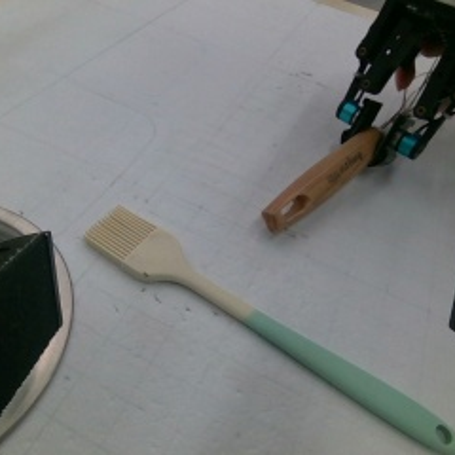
- Report the depth value at the brush at (143, 249). Report lengths in meters. Just the number.
= 0.218
- In the real world, how wide is the wooden handle at (344, 163)? Report lengths in meters. Just the number.
= 0.022
- What is the true 3D distance from the brush at (143, 249) to the wooden handle at (344, 163)? Report lengths in meters. Just the number.
= 0.143
